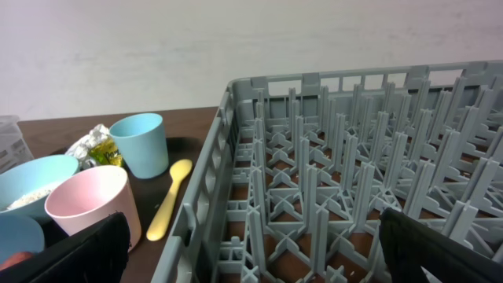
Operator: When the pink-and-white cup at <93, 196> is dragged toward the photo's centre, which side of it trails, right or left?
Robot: left
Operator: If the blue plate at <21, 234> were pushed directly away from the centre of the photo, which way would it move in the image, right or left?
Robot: left
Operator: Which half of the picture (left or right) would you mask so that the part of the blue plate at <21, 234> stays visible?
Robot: right
